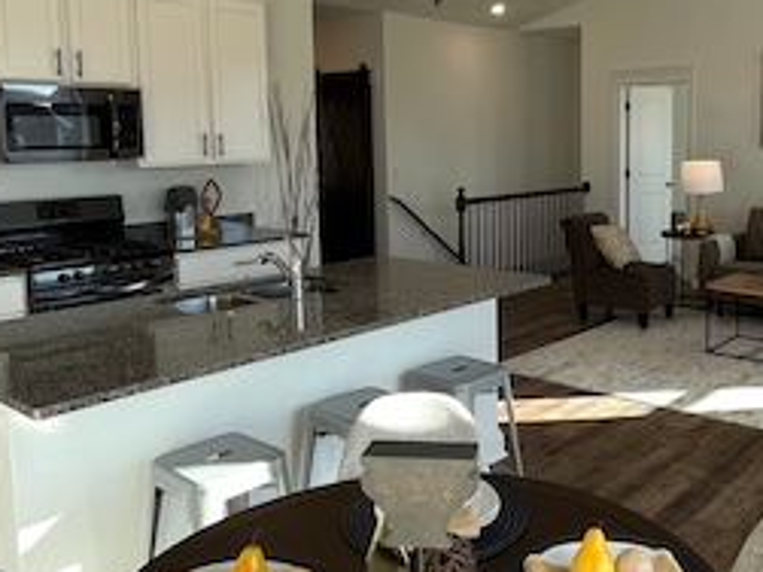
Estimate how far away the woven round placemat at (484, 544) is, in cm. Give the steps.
Opposite edges: (347, 540), (526, 511)
True size ≈ 35.5 cm
Size in the image = √((526 − 347)² + (540 − 511)²) = 181 px
Focal length ≈ 850 px
Depth = focal length × true size / size in the image = 850 × 35.5 / 181 = 166.7 cm
